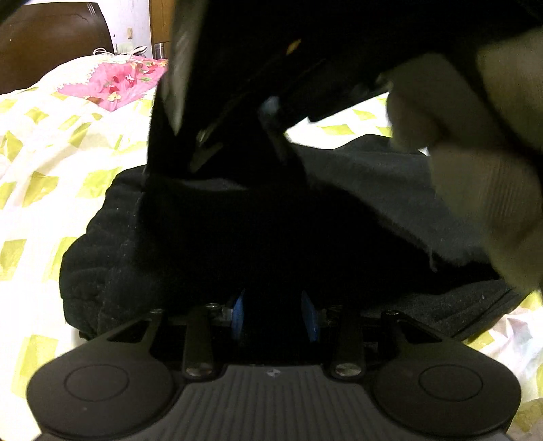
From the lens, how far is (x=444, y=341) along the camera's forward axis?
2.51 inches

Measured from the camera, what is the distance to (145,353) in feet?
0.202

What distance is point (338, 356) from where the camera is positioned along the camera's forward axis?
0.213ft

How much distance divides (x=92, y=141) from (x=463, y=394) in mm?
437

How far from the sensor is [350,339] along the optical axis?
0.074 m

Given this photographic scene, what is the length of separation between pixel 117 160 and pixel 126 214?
176 millimetres

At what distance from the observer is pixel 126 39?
1206 millimetres

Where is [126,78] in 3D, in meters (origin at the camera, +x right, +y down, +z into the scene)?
(-0.511, -0.542, 0.648)

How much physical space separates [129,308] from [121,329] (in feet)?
0.137

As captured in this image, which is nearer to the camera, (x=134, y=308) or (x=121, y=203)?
(x=134, y=308)

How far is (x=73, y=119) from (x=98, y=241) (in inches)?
16.90

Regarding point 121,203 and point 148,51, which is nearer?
point 121,203

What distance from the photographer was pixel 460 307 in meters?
0.139

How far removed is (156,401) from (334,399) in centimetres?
4.1

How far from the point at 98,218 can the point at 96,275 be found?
0.051m

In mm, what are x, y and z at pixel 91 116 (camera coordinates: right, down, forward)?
(-302, -194, 306)

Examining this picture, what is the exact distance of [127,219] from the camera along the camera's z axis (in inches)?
6.07

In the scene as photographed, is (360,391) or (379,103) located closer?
(360,391)

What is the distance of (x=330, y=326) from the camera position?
9.2cm

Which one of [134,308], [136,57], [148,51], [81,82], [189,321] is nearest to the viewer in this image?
[189,321]

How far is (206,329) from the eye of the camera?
0.080 meters

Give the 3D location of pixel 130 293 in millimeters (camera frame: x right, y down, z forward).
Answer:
(-76, 32, 117)

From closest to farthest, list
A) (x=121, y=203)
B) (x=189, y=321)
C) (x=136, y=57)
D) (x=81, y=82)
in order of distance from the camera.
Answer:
1. (x=189, y=321)
2. (x=121, y=203)
3. (x=81, y=82)
4. (x=136, y=57)
